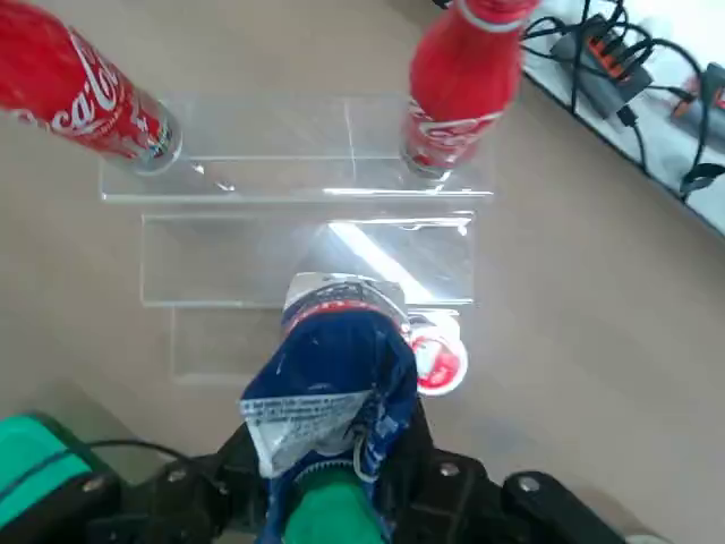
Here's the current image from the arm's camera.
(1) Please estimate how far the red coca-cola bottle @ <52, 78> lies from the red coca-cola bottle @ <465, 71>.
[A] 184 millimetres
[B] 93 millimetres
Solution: A
